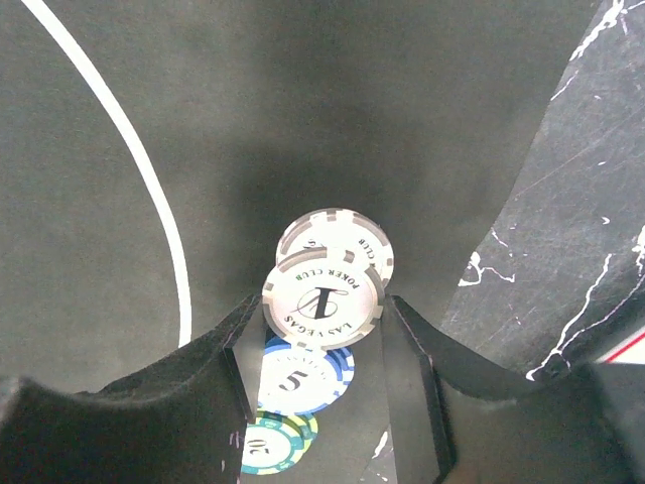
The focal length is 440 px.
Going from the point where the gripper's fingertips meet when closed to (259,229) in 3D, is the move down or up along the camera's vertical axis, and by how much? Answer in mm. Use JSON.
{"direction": "up", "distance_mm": 25}

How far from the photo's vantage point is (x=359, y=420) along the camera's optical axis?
202mm

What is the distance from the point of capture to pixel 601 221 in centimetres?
15.3

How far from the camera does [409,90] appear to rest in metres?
0.129

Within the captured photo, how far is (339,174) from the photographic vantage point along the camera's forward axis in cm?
14.2

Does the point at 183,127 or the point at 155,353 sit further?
the point at 155,353

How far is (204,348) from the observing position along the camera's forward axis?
0.314 feet

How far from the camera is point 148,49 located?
0.123m

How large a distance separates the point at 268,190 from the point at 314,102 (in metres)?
0.032

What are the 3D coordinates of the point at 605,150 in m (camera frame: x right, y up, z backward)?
(0.092, 0.030, -0.140)

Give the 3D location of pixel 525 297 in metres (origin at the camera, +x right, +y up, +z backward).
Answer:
(0.080, -0.022, -0.169)

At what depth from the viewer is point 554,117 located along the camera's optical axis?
0.134 metres

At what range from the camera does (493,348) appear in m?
0.182

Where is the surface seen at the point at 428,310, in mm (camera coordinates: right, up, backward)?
(42, -27, -171)

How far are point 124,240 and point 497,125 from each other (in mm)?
130

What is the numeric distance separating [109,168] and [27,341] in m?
0.087

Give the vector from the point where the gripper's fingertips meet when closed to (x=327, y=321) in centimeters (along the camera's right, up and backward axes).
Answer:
(0.1, -0.5, 0.6)

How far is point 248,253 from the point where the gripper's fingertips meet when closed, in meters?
0.033

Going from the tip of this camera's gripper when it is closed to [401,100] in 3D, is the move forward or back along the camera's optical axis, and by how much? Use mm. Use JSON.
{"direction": "back", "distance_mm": 18}

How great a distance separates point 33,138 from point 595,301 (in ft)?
0.682

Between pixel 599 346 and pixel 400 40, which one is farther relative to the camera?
pixel 599 346

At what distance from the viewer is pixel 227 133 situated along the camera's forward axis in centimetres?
13.5

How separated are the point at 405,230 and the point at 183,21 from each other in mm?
93

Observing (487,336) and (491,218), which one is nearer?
(491,218)

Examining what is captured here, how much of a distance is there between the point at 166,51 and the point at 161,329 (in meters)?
0.102

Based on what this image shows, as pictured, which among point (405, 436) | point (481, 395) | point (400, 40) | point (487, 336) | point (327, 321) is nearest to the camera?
point (481, 395)

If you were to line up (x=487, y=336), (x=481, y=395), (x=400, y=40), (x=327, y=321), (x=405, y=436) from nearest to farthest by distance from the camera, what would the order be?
(x=481, y=395)
(x=405, y=436)
(x=400, y=40)
(x=327, y=321)
(x=487, y=336)
